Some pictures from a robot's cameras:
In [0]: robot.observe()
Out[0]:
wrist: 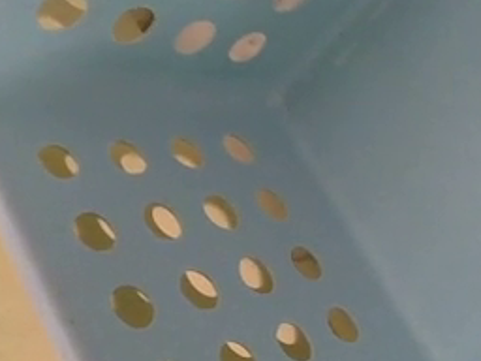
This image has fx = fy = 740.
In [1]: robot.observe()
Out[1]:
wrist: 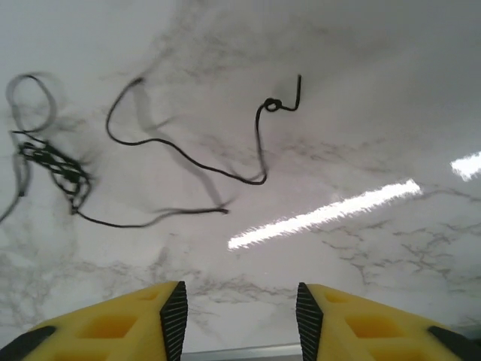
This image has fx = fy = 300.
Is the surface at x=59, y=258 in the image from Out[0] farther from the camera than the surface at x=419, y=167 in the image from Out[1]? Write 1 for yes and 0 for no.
0

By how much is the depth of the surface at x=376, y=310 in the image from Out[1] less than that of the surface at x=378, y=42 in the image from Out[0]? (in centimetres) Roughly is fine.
9 cm

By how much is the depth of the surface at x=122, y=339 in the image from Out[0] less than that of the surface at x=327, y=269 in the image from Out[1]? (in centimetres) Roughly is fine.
7 cm

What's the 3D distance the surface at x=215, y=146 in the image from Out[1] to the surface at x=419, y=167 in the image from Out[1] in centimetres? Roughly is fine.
roughly 11 cm

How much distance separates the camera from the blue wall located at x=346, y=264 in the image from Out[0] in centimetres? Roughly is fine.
roughly 16 cm

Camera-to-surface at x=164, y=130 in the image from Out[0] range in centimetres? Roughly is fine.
roughly 15 cm

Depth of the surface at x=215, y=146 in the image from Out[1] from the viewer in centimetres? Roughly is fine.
roughly 18 cm

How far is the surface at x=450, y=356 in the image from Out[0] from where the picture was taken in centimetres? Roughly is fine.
roughly 15 cm

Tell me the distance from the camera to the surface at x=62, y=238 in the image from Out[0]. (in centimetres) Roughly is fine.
roughly 12 cm

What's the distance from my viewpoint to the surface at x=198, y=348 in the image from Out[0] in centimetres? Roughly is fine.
roughly 12 cm

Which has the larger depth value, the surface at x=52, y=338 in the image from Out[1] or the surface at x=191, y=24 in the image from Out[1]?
the surface at x=191, y=24 in the image from Out[1]

